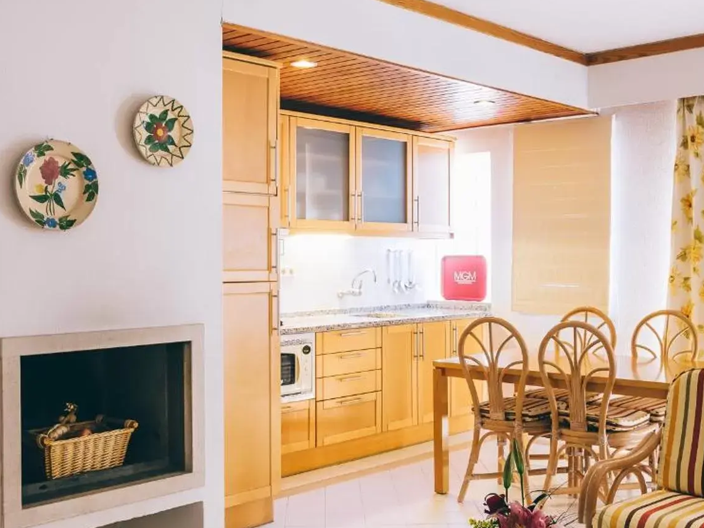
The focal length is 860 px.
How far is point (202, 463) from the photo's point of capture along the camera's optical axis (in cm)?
336

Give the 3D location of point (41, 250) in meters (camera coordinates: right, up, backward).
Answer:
(-1.03, 0.04, -2.91)

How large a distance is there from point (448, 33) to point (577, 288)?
2127 millimetres

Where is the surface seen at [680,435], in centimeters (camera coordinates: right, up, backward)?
(119, -62, -307)

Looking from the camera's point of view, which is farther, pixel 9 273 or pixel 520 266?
pixel 520 266

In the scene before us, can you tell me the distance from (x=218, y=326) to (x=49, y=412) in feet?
2.32

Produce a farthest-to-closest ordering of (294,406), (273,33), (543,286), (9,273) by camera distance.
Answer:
(543,286), (294,406), (273,33), (9,273)

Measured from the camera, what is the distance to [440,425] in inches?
179

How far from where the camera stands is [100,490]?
3.07 m

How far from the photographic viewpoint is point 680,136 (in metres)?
5.28

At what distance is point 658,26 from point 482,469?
8.98 feet

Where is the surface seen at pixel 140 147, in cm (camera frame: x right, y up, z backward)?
(-76, 42, -315)

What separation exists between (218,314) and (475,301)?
337 centimetres

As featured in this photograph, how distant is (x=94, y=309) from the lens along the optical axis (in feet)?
10.0

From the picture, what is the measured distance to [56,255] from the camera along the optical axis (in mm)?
2948

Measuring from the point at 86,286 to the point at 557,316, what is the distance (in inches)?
148

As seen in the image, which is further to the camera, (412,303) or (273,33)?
(412,303)

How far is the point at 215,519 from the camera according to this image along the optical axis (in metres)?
3.41

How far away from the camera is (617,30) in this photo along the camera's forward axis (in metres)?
4.96

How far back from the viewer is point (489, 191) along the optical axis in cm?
669

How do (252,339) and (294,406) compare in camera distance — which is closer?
(252,339)

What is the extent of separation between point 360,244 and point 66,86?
131 inches

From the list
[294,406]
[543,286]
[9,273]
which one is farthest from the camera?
[543,286]
